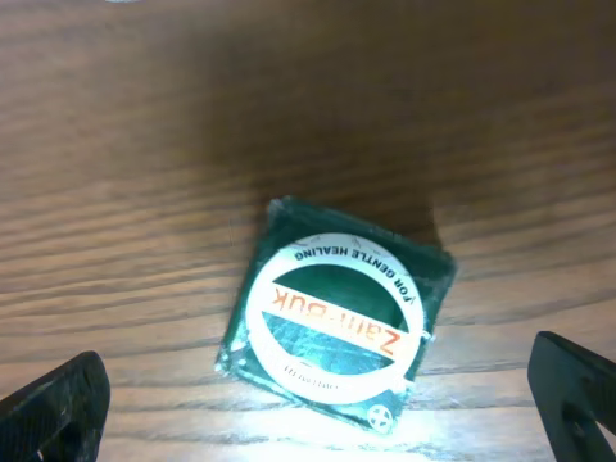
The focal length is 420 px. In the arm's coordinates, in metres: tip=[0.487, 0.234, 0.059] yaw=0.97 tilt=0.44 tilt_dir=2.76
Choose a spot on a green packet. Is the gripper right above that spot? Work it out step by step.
Green packet: pixel (329, 335)
Spot straight below the gripper: (319, 339)
Gap right in the picture ≈ 0.003 m
Gap up in the picture ≈ 0.001 m
Picture right, in the arm's axes = (cos(yaw), sin(yaw)) = (cos(0.97), sin(0.97)) = (0.565, 0.825)
Picture up, in the arm's axes = (-sin(yaw), cos(yaw)) = (-0.825, 0.565)
Move = gap right × picture right + gap up × picture up = 0.003 × (0.565, 0.825) + 0.001 × (-0.825, 0.565) = (0.001, 0.003) m
Target = tip + move = (0.487, 0.234) + (0.001, 0.003) = (0.488, 0.237) m
Distance to move = √(0.001² + 0.003²) = 0.003 m
Lined up (within 0.02 m)? 0.003 < 0.02, so yes
